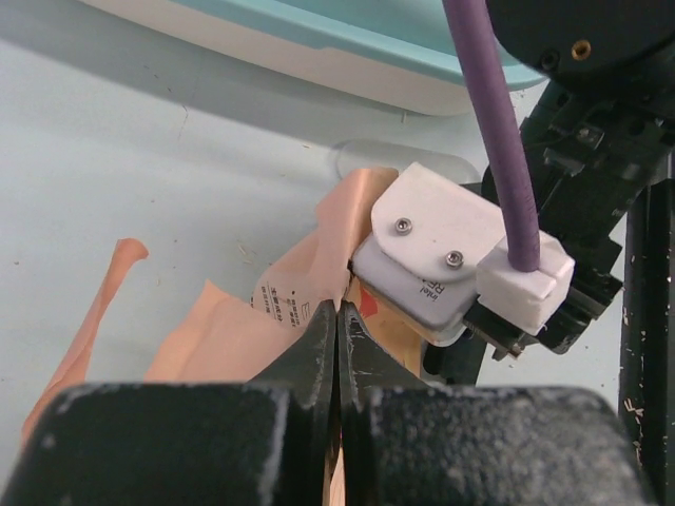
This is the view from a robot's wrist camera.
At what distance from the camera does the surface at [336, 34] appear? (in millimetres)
Looks like 253 mm.
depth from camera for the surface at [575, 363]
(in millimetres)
It's about 334 mm away.
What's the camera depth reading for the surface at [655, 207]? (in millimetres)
About 387 mm.
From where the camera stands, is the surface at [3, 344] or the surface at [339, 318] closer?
The surface at [339, 318], by the look of it.
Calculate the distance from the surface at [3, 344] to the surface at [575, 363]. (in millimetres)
~420 mm
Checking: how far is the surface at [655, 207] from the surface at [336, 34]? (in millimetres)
342 mm or so.
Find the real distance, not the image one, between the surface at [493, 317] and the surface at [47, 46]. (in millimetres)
I get 381 mm.
